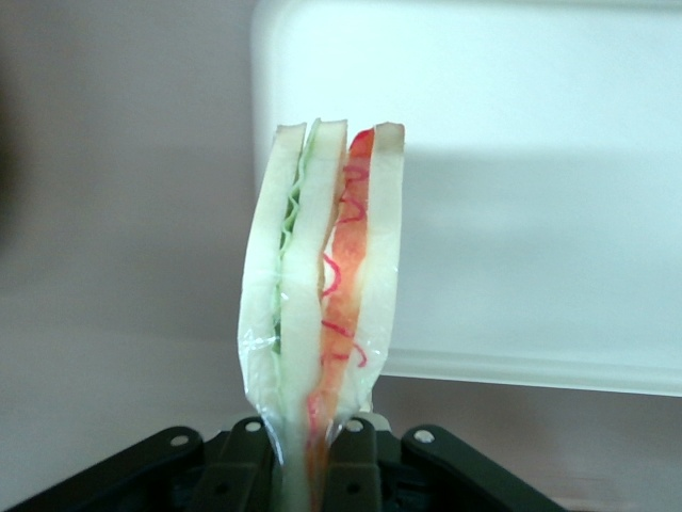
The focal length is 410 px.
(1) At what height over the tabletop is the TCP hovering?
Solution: 151 mm
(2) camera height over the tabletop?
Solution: 280 mm
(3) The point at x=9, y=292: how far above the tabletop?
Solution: 0 mm
